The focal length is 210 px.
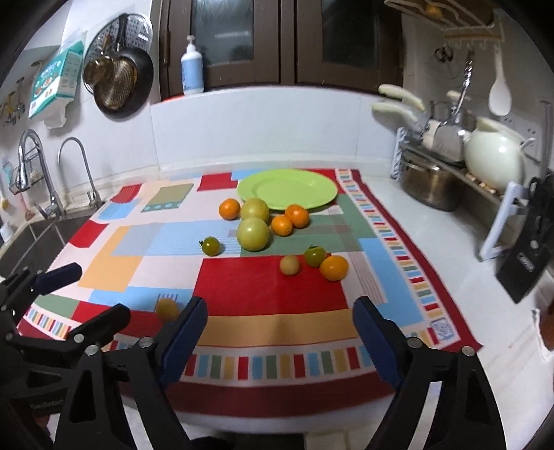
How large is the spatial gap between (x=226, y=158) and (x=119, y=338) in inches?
20.16

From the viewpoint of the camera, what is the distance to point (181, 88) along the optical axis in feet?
1.541

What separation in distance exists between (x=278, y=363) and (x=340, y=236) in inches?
9.04

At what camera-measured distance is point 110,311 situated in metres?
0.099

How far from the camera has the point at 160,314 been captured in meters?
0.203

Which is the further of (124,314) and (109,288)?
(109,288)

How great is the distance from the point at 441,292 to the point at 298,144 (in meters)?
0.495

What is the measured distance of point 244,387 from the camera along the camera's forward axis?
15.8cm

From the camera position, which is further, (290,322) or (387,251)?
(387,251)

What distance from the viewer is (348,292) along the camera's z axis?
249 millimetres

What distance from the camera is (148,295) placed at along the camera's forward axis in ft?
0.785

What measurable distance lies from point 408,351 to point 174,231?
39.1 centimetres

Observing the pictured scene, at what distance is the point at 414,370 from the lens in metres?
0.052

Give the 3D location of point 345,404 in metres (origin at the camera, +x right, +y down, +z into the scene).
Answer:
(0.058, 0.148, 0.141)

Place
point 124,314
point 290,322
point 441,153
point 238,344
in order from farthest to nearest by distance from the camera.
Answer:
point 441,153
point 290,322
point 238,344
point 124,314

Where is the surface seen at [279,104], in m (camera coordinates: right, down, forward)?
(-0.001, -0.349, 0.478)

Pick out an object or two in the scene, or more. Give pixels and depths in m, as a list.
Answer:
- yellowish fruit [167,308]: 0.204 m
- patchwork cloth [270,290]: 0.255 m
- green plate [287,188]: 0.485 m
- small yellow fruit [289,264]: 0.265 m
- dish rack [450,162]: 0.344 m

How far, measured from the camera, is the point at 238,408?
0.459ft
